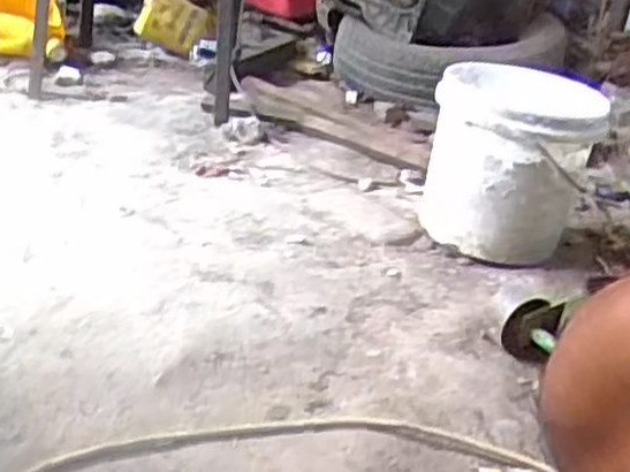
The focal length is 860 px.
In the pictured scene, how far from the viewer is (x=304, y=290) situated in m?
1.204

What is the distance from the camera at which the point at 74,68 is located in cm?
184.3

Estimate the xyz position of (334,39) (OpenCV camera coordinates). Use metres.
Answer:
(0.046, -0.464, 2.030)

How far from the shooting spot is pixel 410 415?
981 millimetres

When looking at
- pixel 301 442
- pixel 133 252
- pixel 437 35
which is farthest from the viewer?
pixel 437 35

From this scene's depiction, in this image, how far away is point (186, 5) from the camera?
194.8 centimetres

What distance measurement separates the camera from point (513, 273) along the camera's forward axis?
1267 millimetres

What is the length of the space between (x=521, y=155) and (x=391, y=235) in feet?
0.813

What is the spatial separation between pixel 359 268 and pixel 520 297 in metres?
0.258

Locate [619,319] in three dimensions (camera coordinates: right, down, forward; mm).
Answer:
(151, 41, 431)

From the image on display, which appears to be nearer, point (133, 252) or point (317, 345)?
point (317, 345)

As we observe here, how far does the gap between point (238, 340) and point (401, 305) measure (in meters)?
0.250

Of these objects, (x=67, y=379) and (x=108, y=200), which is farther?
(x=108, y=200)

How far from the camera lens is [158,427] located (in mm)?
913

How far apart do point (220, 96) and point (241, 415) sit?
3.255 ft

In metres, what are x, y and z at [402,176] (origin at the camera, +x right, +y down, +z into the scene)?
(0.159, -0.108, 1.565)

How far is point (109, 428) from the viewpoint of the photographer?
910 mm

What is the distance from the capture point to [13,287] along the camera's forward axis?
120.8 cm

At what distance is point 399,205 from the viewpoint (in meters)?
1.463

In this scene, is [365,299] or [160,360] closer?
[160,360]

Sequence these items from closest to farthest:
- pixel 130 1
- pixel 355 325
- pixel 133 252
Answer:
1. pixel 355 325
2. pixel 133 252
3. pixel 130 1

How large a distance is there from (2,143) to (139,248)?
1.266 feet

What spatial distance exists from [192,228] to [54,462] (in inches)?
21.59
